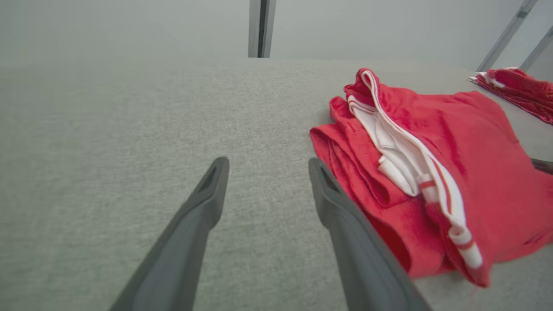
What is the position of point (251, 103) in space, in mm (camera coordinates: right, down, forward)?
(-26, -47, 222)

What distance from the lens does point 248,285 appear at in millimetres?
105

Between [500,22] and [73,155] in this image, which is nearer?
[73,155]

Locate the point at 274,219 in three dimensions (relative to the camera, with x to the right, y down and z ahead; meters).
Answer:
(-0.001, 0.044, 0.130)

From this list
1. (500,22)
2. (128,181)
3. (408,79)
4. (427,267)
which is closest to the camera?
(427,267)

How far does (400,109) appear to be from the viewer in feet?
0.637

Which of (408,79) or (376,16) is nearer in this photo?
(408,79)

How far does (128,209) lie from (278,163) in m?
0.102

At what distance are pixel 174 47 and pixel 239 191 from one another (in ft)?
1.875

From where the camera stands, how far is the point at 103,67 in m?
0.262

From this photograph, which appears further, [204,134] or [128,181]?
[204,134]

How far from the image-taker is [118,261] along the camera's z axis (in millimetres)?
105

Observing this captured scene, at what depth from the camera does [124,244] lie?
11.1 centimetres

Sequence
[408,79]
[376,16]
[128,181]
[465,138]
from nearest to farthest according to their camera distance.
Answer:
[128,181] < [465,138] < [408,79] < [376,16]

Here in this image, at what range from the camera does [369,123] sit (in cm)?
18.2

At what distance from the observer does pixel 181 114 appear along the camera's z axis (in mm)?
199

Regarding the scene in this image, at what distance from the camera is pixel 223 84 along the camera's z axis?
9.82 inches

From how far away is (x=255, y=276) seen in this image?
0.355 ft

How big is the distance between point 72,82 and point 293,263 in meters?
0.302

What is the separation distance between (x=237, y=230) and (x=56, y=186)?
0.123 meters

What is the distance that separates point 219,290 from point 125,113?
0.177 metres

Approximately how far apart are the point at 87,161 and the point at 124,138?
30 millimetres

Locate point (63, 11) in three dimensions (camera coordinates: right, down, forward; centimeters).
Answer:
(-47.5, -30.5, 43.9)
